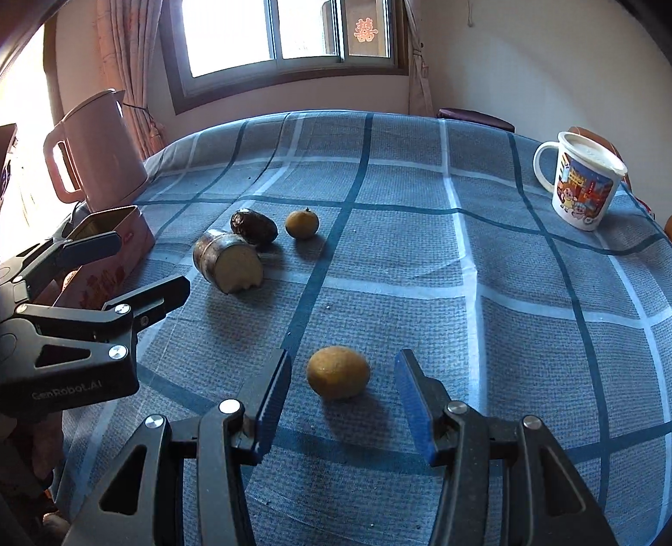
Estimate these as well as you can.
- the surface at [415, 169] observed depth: 30 centimetres
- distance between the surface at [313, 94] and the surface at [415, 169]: 139 centimetres
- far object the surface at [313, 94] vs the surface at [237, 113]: The surface at [313, 94]
